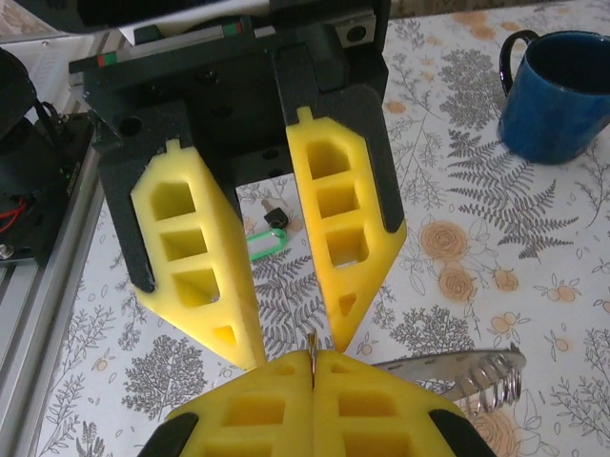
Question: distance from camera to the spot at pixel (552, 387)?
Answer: Approximately 25 centimetres.

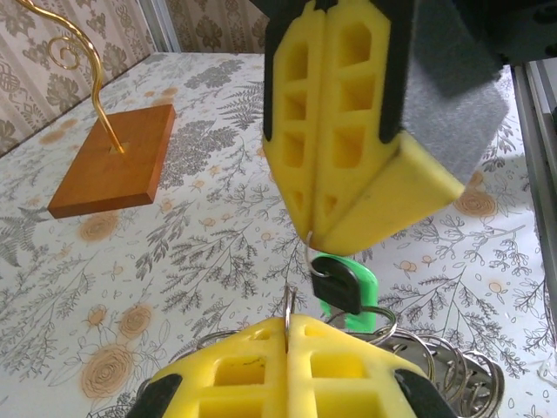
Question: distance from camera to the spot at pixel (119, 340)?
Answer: Approximately 28 centimetres.

